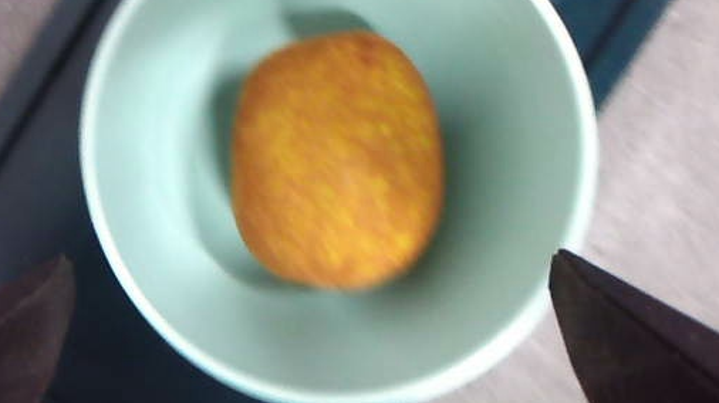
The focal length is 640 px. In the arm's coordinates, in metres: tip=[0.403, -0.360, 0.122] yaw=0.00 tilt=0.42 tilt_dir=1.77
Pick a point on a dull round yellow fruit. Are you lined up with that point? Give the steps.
Dull round yellow fruit: at (337, 148)
Where the gripper would land: (334, 240)
Offset right in the image ≈ 0.002 m
Offset up in the image ≈ 0.023 m
Image right, in the arm's axes = (cos(yaw), sin(yaw)) = (cos(0.00), sin(0.00)) = (1.000, 0.000)
Image up, in the arm's axes = (-sin(yaw), cos(yaw)) = (0.000, 1.000)
Move = offset right × image right + offset up × image up = 0.002 × (1.000, 0.000) + 0.023 × (0.000, 1.000) = (0.002, 0.023) m
Goal = tip + move = (0.403, -0.360) + (0.002, 0.023) = (0.405, -0.337) m
Length of the move = √(0.002² + 0.023²) = 0.023 m
Lined up (within 0.02 m)? 0.023 ≥ 0.02, so no
